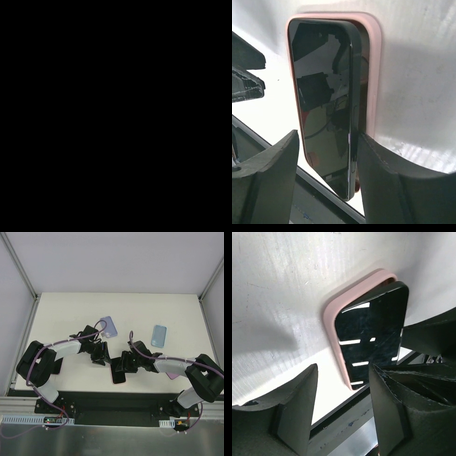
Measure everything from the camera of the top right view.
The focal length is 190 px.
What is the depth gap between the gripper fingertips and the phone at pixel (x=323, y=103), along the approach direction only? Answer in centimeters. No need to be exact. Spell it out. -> One centimetre.
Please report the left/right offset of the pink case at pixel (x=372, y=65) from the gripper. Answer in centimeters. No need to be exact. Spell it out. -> Three centimetres right.
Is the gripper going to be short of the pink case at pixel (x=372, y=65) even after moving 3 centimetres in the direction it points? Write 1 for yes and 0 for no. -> 0
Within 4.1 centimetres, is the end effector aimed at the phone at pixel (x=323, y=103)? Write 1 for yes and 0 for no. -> 1
